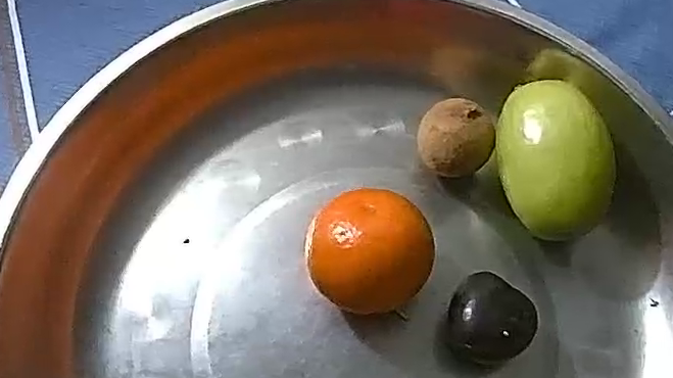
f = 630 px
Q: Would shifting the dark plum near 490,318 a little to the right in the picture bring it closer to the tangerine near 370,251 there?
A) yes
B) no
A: B
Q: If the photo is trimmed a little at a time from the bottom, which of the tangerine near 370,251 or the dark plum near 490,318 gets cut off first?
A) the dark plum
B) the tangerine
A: A
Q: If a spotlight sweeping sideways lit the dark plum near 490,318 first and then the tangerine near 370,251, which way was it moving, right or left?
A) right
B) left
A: B
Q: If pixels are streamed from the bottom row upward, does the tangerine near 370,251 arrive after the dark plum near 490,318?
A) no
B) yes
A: B
